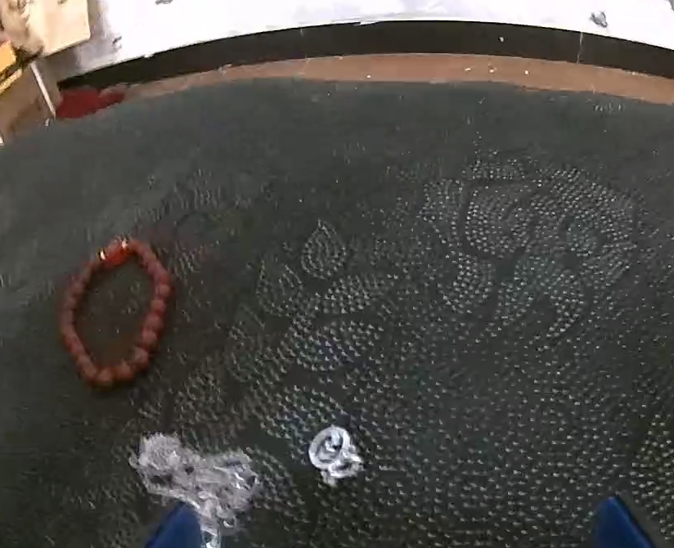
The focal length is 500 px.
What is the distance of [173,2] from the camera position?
1.325m

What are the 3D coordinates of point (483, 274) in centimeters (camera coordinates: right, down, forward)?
(5.1, -0.1, 17.2)

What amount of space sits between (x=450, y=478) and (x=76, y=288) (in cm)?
16.9

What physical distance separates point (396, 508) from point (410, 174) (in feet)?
0.472

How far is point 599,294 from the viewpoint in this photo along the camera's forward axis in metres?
0.159

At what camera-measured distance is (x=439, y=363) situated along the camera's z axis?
15.0 centimetres

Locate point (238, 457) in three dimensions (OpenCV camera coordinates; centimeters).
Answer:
(-3.0, 5.3, 13.9)

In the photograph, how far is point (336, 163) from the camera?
231 millimetres

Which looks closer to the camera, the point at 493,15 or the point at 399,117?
the point at 399,117

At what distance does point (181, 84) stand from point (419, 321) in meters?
1.523

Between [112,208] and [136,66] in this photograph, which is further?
[136,66]

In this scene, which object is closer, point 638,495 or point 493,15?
point 638,495

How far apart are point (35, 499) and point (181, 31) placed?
5.157ft

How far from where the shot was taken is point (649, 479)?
0.369ft

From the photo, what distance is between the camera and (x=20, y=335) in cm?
19.2

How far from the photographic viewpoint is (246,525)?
12.4 cm

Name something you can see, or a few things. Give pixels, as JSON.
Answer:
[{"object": "bracelet", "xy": [157, 315]}]

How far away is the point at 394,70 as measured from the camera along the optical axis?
128.4 centimetres
